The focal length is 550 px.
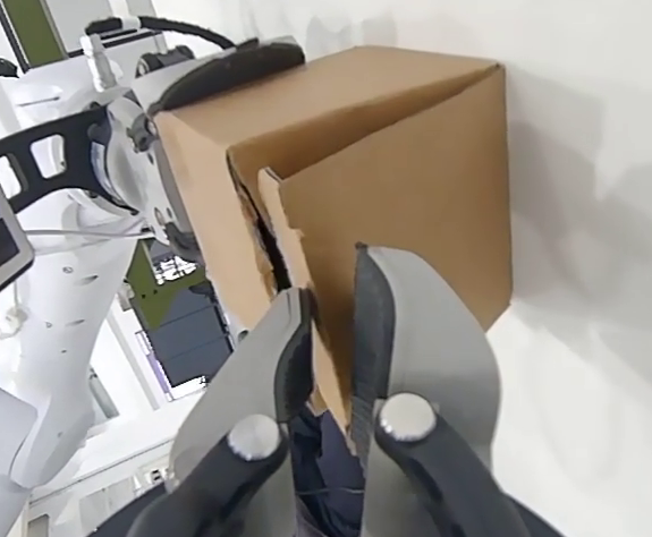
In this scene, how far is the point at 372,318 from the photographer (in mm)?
109

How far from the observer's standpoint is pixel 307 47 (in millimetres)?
257

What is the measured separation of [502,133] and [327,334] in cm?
7.4

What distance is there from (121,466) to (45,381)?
6205mm

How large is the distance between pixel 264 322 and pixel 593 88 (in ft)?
0.28

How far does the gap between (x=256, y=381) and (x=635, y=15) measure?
98mm

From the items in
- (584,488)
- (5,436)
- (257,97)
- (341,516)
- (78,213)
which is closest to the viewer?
(257,97)

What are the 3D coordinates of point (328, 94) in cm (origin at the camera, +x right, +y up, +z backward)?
(0.0, 4.7, -14.4)

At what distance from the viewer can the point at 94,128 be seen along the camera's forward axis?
11.24 inches

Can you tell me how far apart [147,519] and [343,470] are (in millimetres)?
821

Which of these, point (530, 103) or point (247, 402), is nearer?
point (247, 402)

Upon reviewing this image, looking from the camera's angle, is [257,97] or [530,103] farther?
[257,97]

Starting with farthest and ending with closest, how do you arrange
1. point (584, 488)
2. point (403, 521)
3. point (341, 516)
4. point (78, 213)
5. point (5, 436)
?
point (341, 516) > point (5, 436) > point (78, 213) > point (584, 488) > point (403, 521)

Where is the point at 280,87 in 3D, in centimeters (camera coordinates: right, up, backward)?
(-1.4, 5.5, -16.5)

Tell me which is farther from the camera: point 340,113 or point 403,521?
point 340,113

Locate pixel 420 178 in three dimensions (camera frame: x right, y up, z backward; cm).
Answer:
(2.3, 2.3, -13.6)

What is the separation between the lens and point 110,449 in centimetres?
602.4

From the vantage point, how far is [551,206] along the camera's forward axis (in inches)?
5.60

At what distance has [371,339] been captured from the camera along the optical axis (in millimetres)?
109

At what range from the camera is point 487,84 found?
138mm

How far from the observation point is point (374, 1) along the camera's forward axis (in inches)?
7.31

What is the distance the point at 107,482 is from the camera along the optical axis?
5.85 m

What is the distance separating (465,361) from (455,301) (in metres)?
0.01
